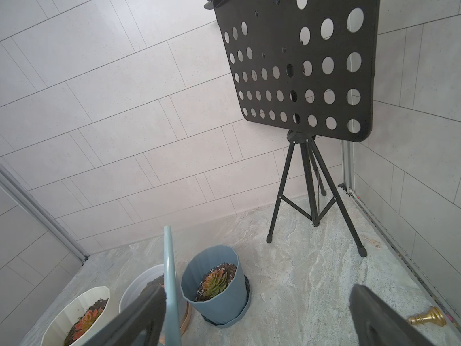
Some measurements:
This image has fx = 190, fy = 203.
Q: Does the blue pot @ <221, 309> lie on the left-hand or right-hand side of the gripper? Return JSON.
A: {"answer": "left"}
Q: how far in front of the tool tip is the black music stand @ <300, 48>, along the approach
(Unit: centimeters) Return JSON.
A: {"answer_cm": 33.1}
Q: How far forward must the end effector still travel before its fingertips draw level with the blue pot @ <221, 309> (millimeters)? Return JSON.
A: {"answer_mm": 194}
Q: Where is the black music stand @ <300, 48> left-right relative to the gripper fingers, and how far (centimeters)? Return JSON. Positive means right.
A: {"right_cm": 7.1}
